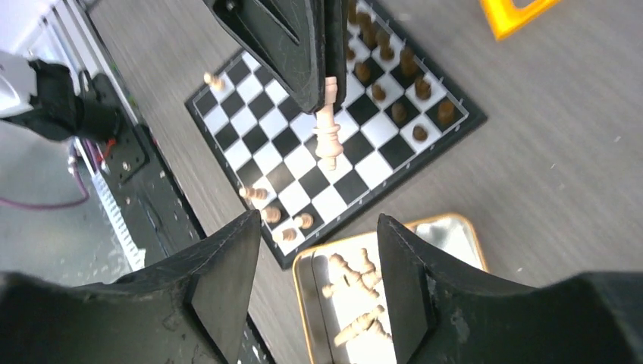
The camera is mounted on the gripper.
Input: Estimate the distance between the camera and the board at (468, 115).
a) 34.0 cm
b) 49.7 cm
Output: a) 34.0 cm
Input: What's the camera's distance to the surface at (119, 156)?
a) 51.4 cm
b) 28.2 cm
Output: a) 51.4 cm
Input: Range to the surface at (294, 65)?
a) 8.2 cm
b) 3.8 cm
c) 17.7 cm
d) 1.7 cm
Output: c) 17.7 cm
